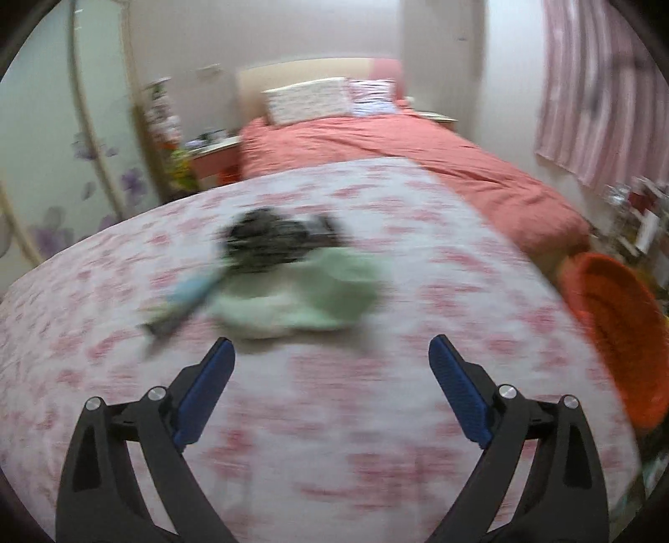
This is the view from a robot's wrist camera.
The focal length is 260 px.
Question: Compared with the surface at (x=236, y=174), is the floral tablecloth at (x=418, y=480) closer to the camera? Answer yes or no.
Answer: Yes

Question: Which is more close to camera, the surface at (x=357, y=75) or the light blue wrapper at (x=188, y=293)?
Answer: The light blue wrapper at (x=188, y=293)

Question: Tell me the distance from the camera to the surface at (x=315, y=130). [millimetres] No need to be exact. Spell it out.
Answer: One thousand five hundred twelve millimetres

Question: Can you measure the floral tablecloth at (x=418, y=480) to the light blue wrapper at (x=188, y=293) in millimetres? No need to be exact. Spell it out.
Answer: Two hundred eleven millimetres

